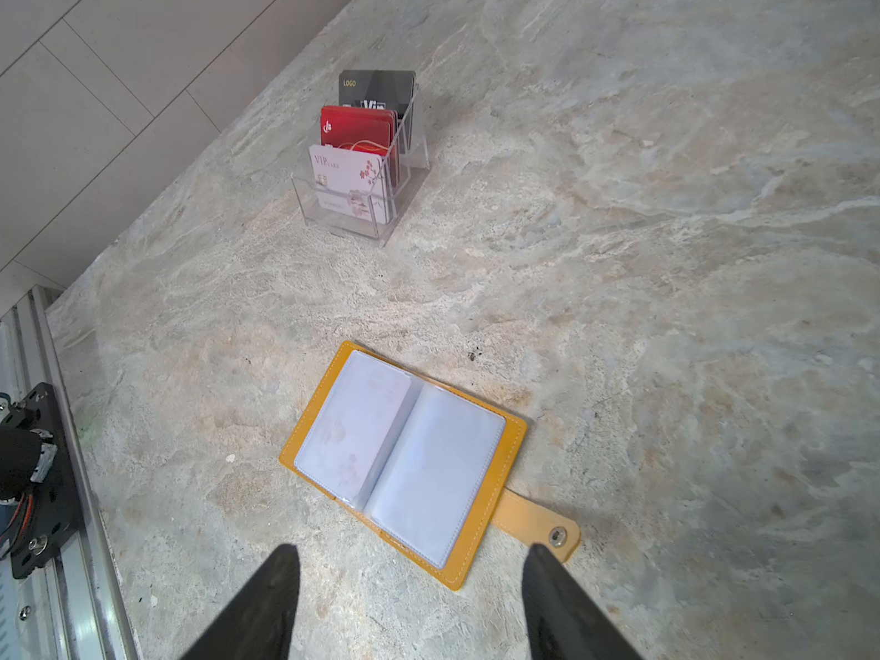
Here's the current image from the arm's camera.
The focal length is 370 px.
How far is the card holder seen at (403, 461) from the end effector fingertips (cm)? 16.3 cm
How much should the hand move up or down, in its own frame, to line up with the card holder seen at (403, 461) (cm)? 9.0 cm down
